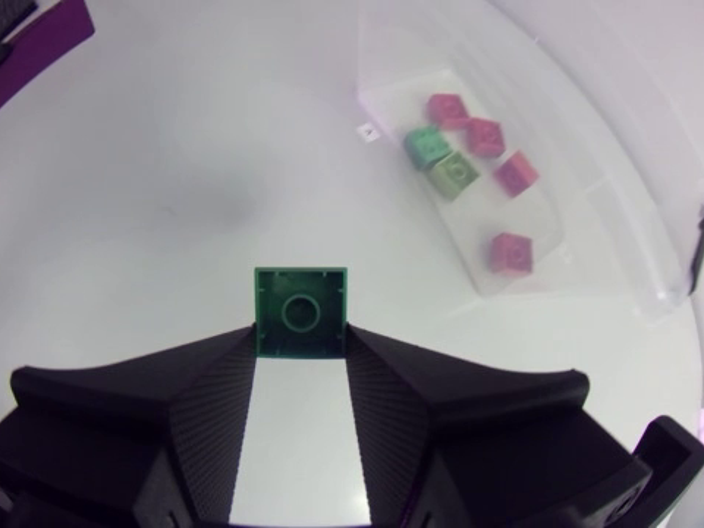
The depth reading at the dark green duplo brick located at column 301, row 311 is 10.7 centimeters.
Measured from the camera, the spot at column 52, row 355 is 19.7 centimeters away.
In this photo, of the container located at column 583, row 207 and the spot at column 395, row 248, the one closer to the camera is the container located at column 583, row 207.
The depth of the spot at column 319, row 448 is 22.3 centimeters.
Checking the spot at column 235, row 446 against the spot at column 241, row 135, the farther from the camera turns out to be the spot at column 241, row 135.
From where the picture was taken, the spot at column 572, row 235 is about 13.6 centimeters away.
